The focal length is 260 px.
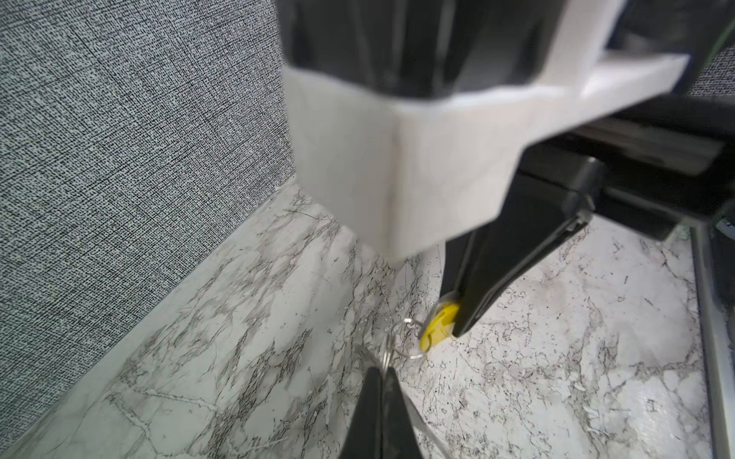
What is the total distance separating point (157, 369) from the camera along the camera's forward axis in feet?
1.258

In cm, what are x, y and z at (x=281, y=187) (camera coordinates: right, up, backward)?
(-23.6, 11.0, -62.9)

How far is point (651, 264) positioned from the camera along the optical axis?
299mm

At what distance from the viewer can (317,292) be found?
39.8 cm

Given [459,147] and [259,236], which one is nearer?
[459,147]

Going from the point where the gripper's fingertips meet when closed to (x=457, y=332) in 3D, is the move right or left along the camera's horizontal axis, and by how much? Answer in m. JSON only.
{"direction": "right", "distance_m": 0.040}

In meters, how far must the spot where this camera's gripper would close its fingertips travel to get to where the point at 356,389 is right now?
0.232

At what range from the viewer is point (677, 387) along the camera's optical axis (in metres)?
0.228

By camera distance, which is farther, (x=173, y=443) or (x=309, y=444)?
(x=173, y=443)

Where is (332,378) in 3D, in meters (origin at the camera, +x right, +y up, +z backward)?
(-0.055, -0.161, -0.309)

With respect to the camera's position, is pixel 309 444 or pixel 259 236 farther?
pixel 259 236

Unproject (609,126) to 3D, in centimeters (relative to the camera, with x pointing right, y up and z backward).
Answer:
(6.7, 3.0, -7.5)

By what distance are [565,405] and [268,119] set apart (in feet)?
2.347

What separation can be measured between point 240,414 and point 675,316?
491mm

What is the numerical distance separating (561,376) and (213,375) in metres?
0.424

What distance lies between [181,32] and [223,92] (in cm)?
10.2

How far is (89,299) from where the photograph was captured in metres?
0.432

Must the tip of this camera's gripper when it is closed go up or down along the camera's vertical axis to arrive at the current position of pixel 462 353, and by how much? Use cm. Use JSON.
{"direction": "down", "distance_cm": 7.4}

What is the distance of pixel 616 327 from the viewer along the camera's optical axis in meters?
0.269

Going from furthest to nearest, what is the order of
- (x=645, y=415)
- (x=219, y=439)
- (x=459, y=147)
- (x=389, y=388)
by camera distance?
(x=219, y=439) → (x=645, y=415) → (x=389, y=388) → (x=459, y=147)

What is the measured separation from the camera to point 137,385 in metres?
0.375

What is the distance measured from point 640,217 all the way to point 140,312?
689 mm

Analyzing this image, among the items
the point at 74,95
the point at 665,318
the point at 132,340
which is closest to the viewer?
the point at 665,318

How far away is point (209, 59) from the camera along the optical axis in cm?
50.0

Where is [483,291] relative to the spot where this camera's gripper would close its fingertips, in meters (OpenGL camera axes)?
(0.045, 0.029, -0.014)

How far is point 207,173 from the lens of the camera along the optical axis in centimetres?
53.9

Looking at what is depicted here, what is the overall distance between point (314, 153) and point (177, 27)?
2.059ft
